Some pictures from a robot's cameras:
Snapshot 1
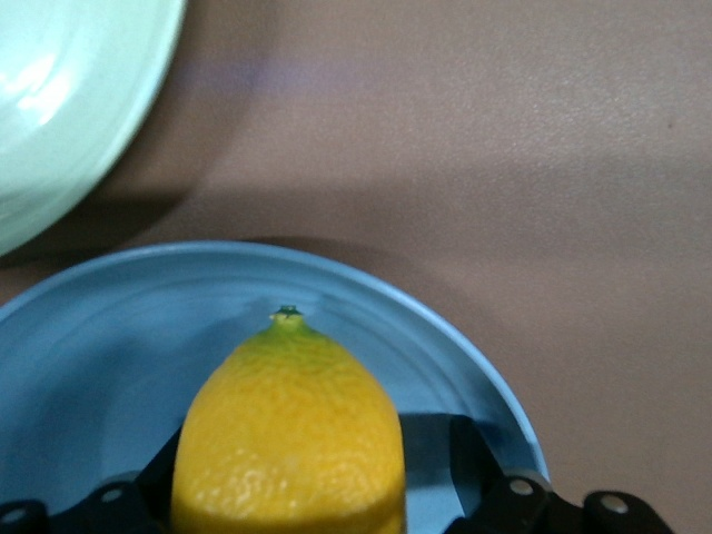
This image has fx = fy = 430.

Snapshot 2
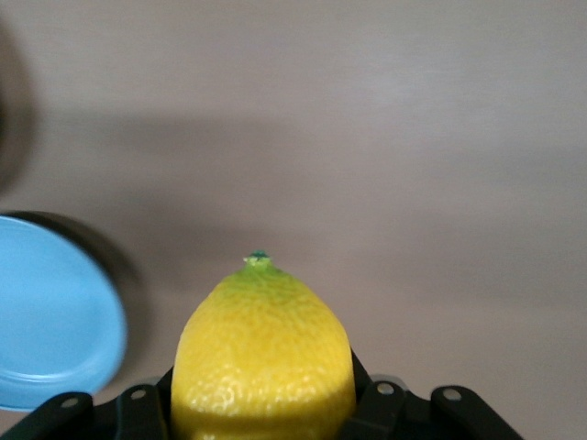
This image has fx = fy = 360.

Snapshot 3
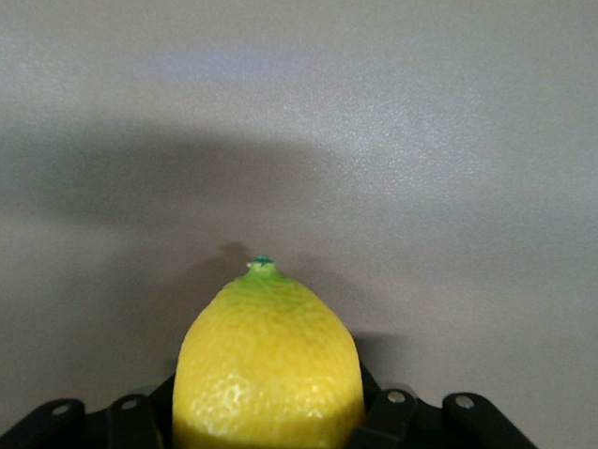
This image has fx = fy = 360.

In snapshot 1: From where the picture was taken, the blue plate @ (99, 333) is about 14 cm away.
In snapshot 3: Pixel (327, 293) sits 14 cm from the camera.
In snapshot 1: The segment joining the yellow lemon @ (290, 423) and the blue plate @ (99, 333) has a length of 8 cm.
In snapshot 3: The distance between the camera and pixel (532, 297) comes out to 15 cm.
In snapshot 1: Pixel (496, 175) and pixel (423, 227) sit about 3 cm from each other.
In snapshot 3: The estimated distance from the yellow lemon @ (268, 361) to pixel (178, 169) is 7 cm.
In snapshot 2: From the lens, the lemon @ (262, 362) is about 10 cm away.
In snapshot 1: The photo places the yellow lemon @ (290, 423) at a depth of 10 cm.
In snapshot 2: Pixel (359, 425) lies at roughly 9 cm from the camera.
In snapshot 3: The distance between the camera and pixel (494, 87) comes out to 13 cm.
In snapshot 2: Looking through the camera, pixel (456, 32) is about 27 cm away.
